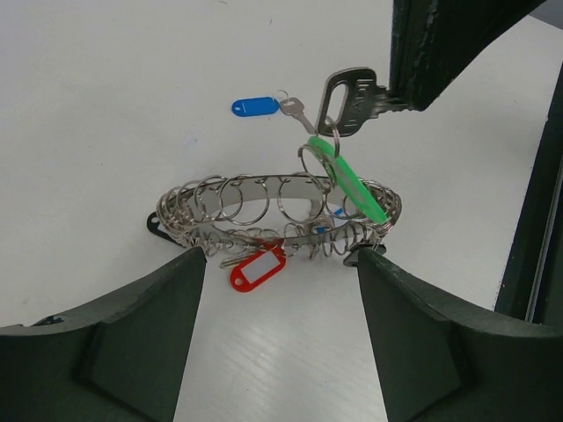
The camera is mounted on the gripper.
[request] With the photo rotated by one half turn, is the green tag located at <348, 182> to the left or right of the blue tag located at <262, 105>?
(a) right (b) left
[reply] b
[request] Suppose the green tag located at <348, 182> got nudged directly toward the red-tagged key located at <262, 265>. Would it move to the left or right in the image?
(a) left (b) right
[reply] a
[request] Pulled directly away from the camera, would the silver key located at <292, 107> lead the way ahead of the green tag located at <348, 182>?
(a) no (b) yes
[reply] b
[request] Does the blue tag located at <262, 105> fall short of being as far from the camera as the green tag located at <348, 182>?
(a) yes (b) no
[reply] b
